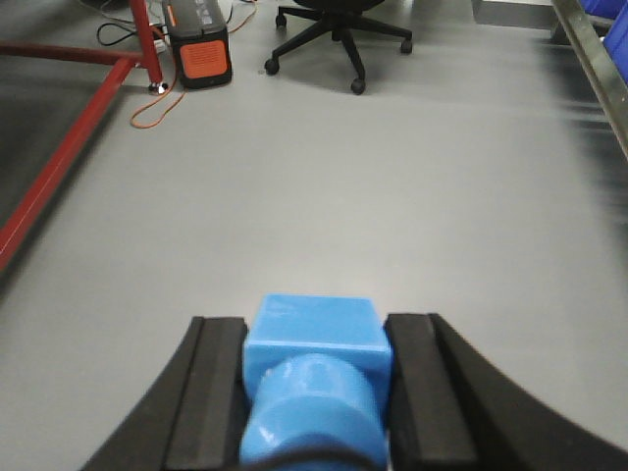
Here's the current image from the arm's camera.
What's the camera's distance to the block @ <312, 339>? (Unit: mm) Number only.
106
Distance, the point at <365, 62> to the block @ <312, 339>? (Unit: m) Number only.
2.12
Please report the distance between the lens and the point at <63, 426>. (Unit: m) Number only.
1.13
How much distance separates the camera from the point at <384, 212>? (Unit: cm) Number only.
156
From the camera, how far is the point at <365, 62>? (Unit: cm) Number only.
209
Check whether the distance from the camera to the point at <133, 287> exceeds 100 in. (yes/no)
no
